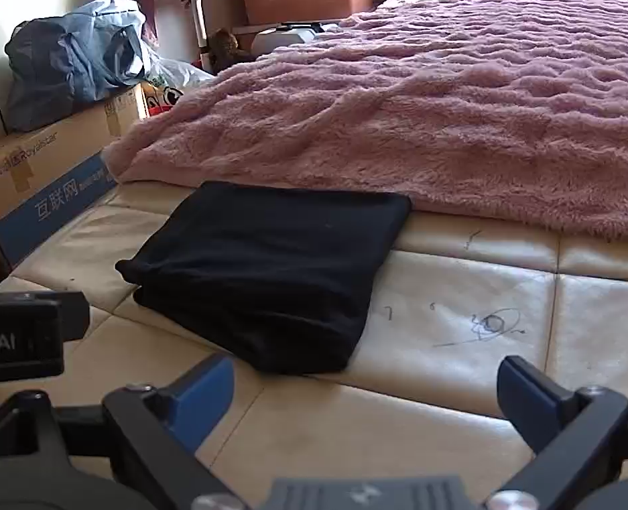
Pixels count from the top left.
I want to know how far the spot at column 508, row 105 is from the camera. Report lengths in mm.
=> 598 millimetres
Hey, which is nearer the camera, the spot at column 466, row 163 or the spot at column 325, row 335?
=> The spot at column 325, row 335
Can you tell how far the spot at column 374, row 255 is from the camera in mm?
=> 441 millimetres
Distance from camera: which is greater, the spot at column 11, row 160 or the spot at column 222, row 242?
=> The spot at column 11, row 160
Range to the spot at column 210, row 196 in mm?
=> 553 millimetres
